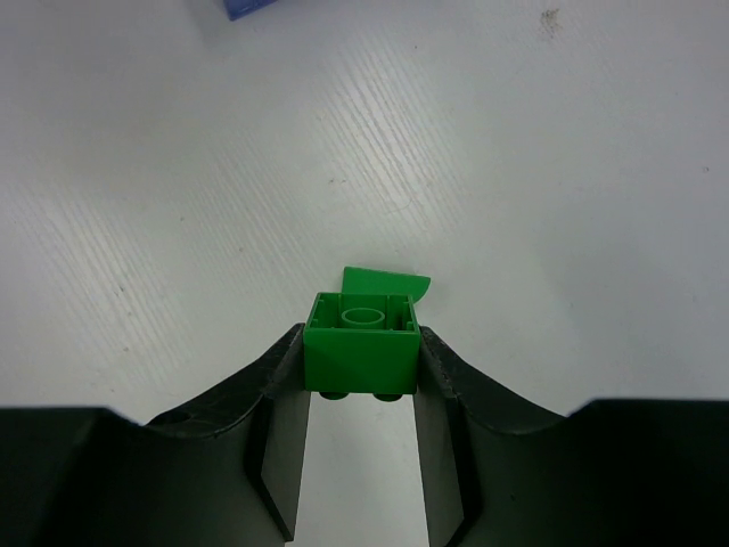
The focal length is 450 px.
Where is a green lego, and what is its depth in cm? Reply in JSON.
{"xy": [360, 336], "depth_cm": 12.1}
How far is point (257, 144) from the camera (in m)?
0.271
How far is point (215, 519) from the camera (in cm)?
6.3
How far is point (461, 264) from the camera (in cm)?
27.5
